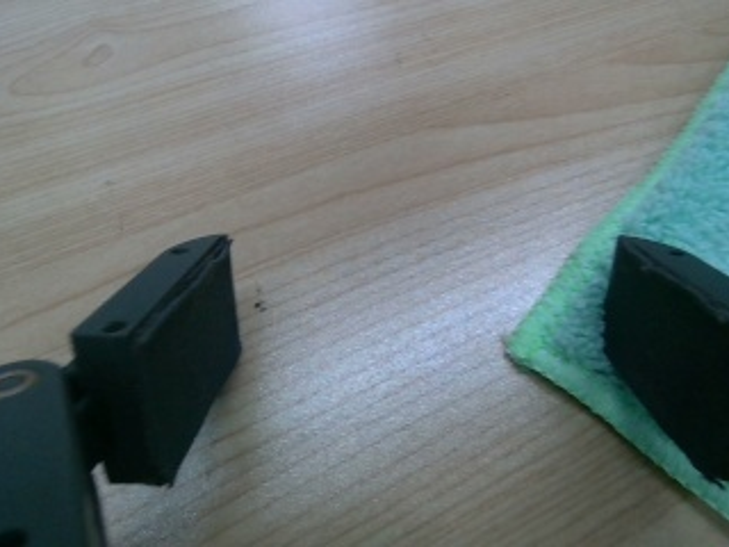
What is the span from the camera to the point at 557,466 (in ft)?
0.298

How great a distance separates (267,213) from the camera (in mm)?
116

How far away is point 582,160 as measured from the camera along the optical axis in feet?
0.397

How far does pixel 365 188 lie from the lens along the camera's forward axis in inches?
4.67

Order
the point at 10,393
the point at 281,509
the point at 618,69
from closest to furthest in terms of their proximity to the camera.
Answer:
the point at 10,393 → the point at 281,509 → the point at 618,69

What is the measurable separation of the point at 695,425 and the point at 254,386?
7.6 centimetres

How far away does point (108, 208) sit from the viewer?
0.118 metres

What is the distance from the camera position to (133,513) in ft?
0.294

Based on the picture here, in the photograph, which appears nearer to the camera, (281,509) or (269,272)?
(281,509)

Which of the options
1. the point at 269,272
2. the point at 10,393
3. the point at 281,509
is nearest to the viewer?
the point at 10,393

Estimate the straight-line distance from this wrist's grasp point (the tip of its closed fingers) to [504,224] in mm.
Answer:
25

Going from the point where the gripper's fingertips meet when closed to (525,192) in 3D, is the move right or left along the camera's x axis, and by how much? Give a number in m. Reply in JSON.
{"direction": "right", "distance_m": 0.023}

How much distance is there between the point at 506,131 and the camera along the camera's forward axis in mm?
125

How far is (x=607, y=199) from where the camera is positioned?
116mm

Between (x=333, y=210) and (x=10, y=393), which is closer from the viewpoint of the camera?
(x=10, y=393)

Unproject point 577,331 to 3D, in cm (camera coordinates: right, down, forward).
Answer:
(4.2, 1.1, 9.6)

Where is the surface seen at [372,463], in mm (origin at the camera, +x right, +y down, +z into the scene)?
(2, 36, 92)

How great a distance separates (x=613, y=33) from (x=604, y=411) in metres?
0.111

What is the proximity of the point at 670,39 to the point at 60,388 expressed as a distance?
170mm

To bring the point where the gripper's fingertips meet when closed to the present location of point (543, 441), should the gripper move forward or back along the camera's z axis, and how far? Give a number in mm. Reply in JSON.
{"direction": "back", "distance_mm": 19}

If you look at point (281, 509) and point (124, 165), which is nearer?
point (281, 509)

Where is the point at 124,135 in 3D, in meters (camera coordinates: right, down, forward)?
(-0.061, -0.035, 0.127)

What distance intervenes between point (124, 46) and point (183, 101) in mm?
29

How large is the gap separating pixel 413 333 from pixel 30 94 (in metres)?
0.119

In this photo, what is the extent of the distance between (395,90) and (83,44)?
0.089 m

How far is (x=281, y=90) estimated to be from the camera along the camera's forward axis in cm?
13.3

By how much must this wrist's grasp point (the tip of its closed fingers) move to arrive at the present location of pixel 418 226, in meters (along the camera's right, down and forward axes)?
(-0.003, -0.017, 0.002)
